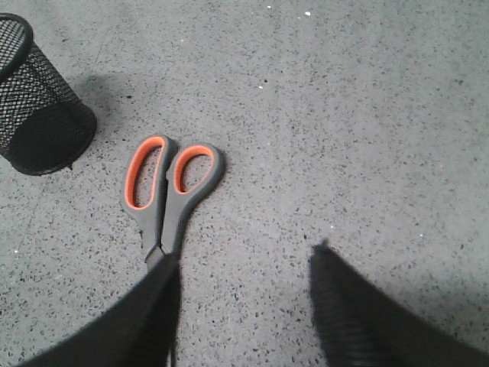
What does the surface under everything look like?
It is a grey surface covered in small dark speckles.
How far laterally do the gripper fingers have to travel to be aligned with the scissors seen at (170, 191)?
55 mm to the left
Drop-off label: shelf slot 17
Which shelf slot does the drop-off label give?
Slot 17
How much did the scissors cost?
I can't tell from the photo what the scissors cost.
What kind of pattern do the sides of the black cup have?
The sides of the black cup have a fine mesh pattern.
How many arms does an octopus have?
Eight arms
